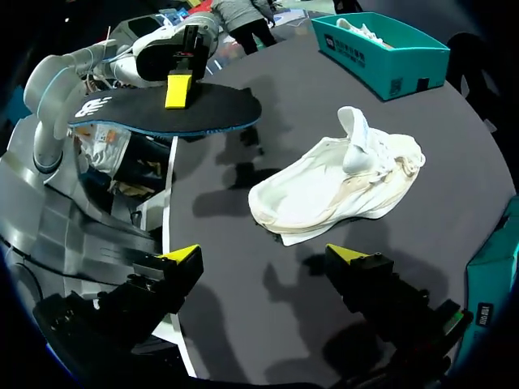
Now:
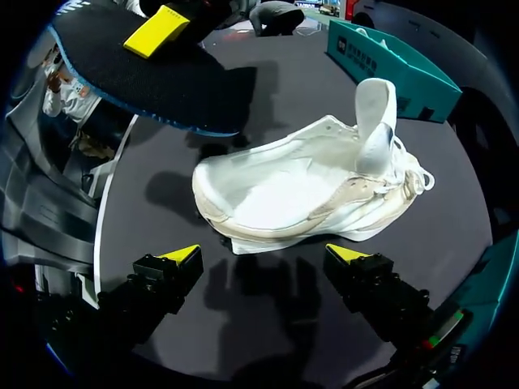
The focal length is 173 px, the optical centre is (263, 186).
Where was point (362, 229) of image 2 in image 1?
[375, 209]
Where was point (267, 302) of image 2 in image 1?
[314, 278]
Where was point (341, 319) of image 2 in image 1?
hidden
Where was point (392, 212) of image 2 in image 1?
[397, 190]
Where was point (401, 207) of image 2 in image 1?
[405, 184]
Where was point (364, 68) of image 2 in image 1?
[355, 60]
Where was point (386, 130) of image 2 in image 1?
[355, 147]
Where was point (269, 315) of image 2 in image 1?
[317, 288]
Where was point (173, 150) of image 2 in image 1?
[218, 178]
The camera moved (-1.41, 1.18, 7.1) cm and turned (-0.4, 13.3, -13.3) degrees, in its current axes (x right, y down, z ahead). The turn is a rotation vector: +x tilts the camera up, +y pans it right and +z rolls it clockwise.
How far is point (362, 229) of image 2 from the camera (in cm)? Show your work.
Match in image 1: (375, 209)
Lens distortion: too large to triangulate
Depth by eye ~ 16.2 cm
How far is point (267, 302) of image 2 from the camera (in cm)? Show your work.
Match in image 1: (314, 278)
Lens distortion: too large to triangulate
Depth by eye ~ 16.7 cm
